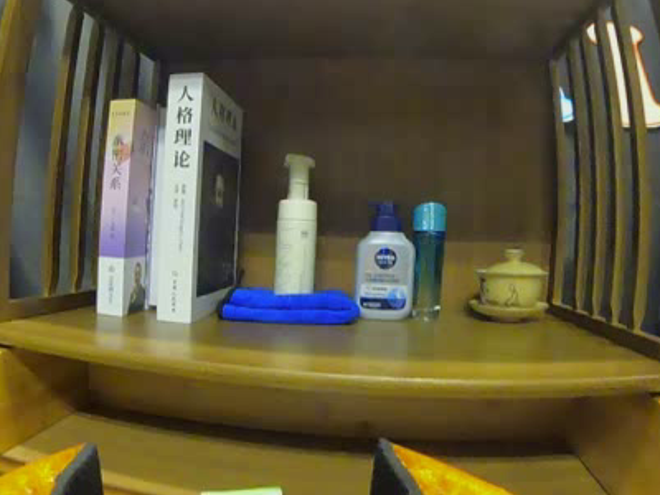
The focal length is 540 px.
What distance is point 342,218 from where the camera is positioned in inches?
27.07

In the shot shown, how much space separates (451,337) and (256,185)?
0.354m

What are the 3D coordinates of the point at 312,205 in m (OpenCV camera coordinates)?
(-0.019, -0.053, 0.597)

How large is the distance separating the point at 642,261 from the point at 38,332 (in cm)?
50.4

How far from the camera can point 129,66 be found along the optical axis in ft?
1.999

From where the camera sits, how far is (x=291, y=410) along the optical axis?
1.557ft

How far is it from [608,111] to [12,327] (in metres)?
0.590

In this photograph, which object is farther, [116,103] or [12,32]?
[116,103]

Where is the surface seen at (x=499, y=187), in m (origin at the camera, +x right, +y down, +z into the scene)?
(0.219, -0.087, 0.670)

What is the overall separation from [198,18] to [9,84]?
0.260 m

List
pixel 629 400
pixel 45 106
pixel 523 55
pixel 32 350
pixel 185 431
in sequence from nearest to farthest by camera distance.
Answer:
pixel 629 400 → pixel 32 350 → pixel 185 431 → pixel 523 55 → pixel 45 106

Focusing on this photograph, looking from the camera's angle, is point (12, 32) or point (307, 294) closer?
point (12, 32)

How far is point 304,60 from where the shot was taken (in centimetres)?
70.0

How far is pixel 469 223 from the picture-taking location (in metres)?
0.673

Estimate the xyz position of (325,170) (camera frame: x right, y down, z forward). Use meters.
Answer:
(-0.004, -0.113, 0.692)

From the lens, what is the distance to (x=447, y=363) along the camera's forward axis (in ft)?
1.234

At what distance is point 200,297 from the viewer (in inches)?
20.12

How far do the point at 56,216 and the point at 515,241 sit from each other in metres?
0.536

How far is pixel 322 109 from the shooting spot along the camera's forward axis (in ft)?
2.281

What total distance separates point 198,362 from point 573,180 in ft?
1.724

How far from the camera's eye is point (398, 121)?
2.250ft

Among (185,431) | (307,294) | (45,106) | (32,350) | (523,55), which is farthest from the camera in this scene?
(45,106)

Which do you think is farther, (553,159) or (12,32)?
(553,159)
